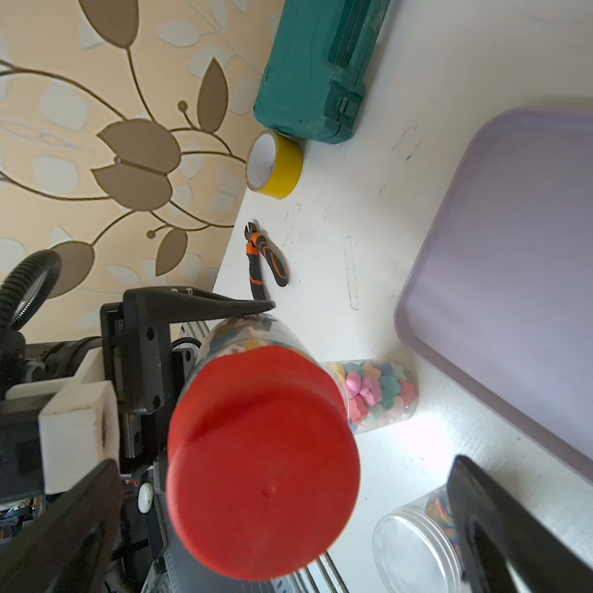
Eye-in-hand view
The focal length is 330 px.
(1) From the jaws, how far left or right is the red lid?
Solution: 0.2 inches left
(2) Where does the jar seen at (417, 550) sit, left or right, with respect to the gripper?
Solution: right
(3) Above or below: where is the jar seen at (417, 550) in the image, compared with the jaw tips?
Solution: below
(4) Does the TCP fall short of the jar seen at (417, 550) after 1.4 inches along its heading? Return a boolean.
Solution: true
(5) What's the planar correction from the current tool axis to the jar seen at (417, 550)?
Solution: 3.5 inches right and 5.6 inches down
